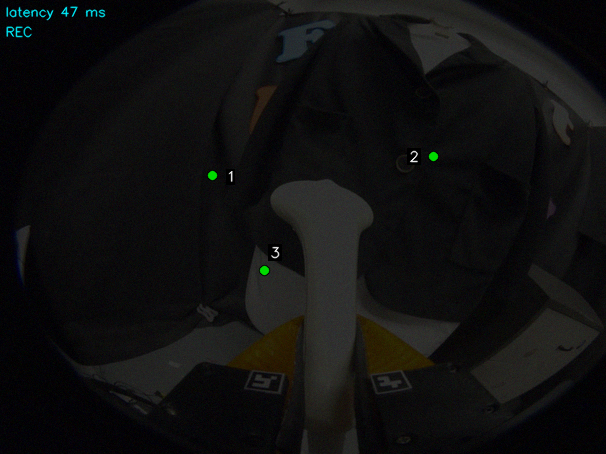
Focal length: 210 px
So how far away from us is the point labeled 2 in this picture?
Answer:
20.8 cm
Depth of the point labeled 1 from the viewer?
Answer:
84.9 cm
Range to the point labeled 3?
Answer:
29.4 cm
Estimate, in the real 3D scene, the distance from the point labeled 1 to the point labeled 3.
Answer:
73.2 cm
